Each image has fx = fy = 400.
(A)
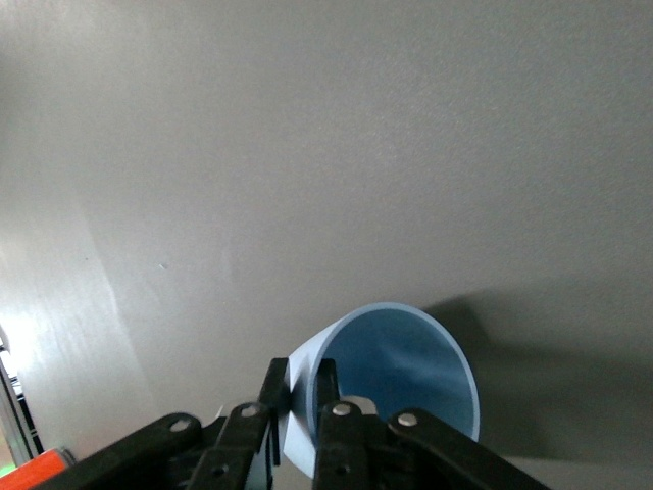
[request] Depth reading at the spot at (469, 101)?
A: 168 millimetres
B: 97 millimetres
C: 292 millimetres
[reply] A
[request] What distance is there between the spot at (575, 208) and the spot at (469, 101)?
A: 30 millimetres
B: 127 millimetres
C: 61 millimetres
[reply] C
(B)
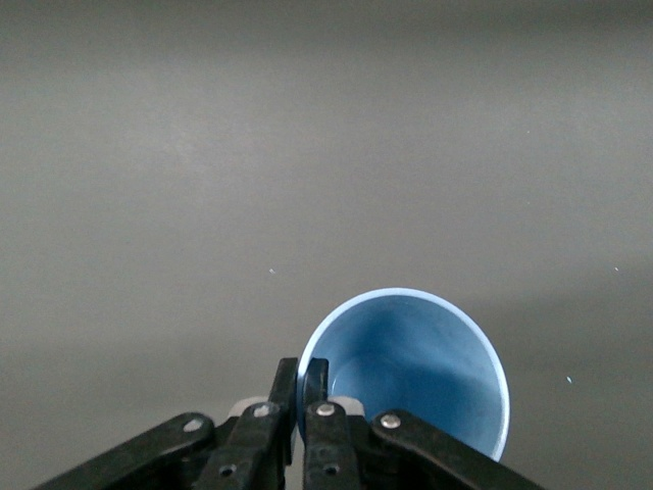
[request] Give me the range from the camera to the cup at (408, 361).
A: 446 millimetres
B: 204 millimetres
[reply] B
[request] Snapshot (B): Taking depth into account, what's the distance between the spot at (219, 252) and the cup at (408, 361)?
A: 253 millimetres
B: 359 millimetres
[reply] B
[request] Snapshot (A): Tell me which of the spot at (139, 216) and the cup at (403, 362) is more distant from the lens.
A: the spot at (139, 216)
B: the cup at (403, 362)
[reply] A
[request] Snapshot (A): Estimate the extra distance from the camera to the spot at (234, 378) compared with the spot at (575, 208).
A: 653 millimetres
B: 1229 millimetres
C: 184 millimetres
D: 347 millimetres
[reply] C
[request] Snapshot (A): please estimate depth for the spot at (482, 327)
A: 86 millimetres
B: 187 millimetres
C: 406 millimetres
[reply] B
